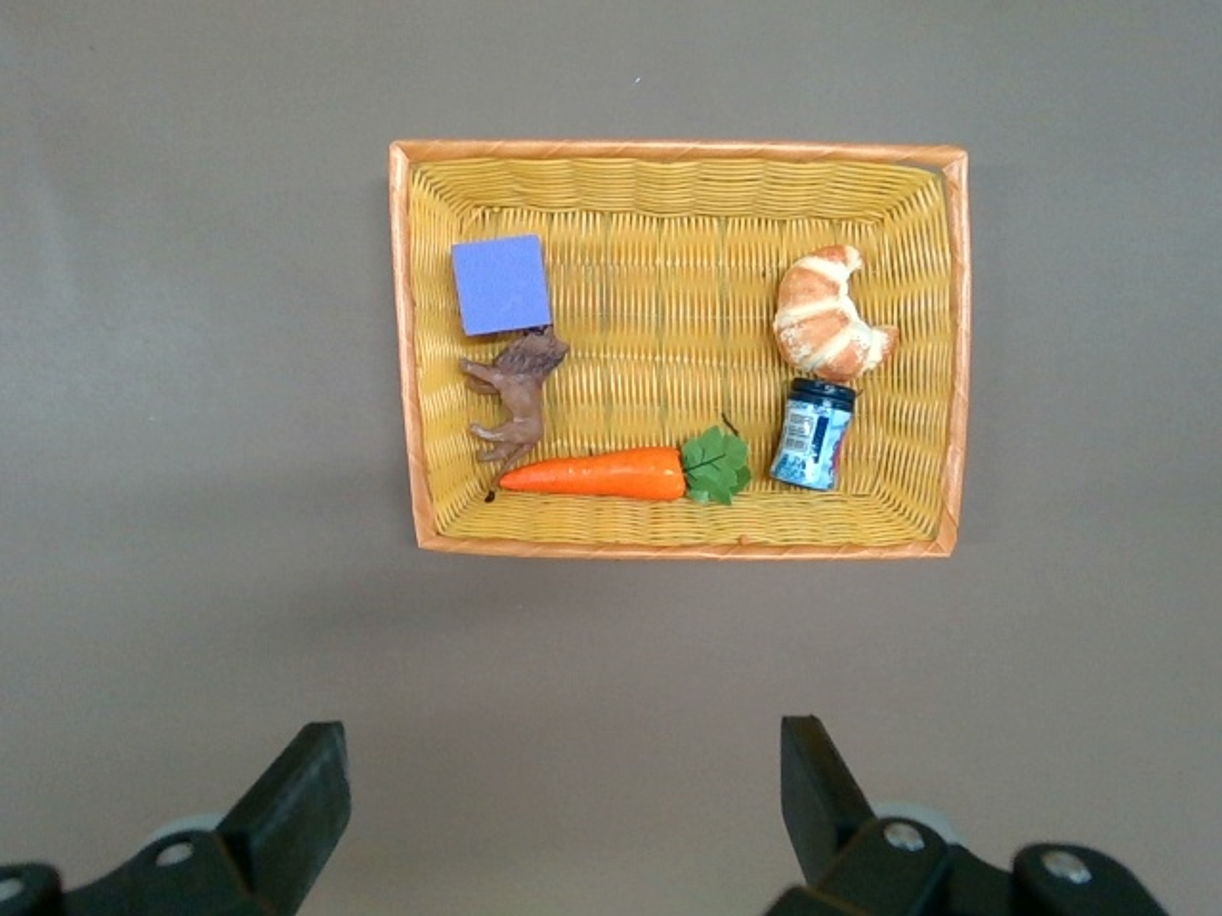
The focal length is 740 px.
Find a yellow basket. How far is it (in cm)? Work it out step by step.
Position in the image: (673, 239)
Edge pixels: (401, 350), (969, 350)
Apparent span = 969 - 401 = 568 px
Physical span ≈ 39.5 cm
Depth = focal length × physical span / apparent span = 740 × 39.5 / 568 = 51.5 cm
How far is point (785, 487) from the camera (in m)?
0.583
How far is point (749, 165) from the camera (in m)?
0.495
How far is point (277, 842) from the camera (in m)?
0.118
